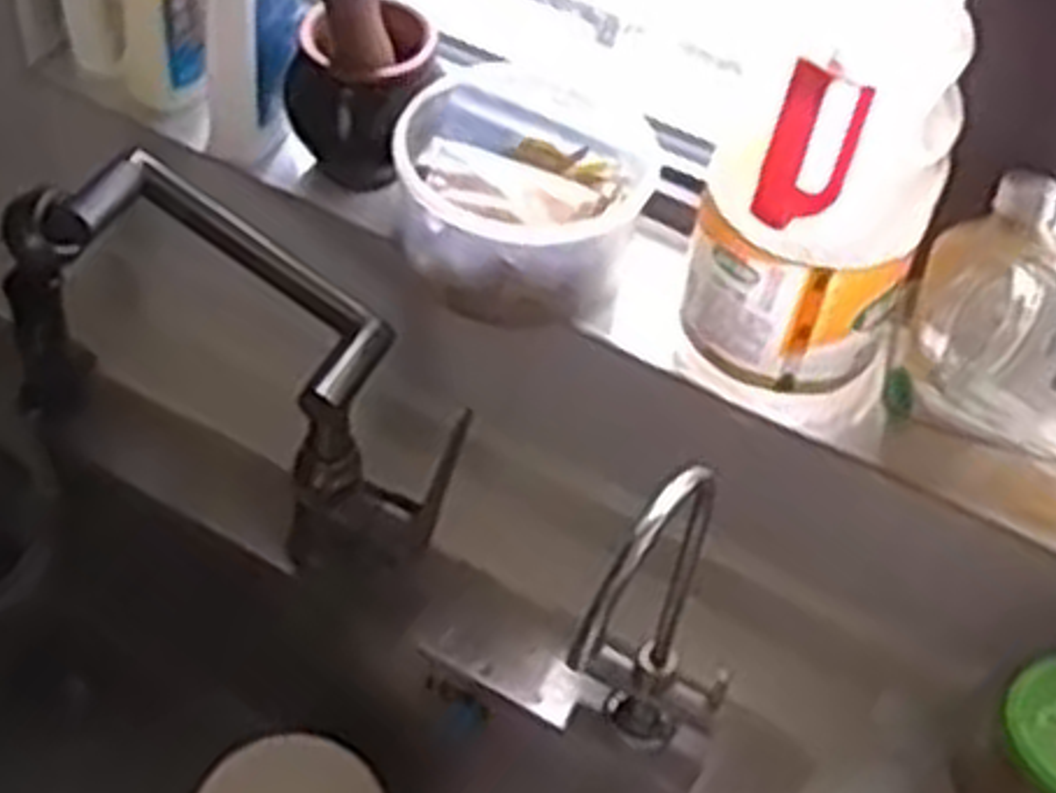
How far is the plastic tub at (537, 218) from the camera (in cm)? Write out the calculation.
Edge pixels: (393, 166), (660, 166)
True size ≈ 15.6 cm
Size in the image = 660 − 393 = 267 px
Focal length ≈ 1560 px
Depth = focal length × true size ÷ size in the image = 1560 × 15.6 ÷ 267 = 91.1 cm
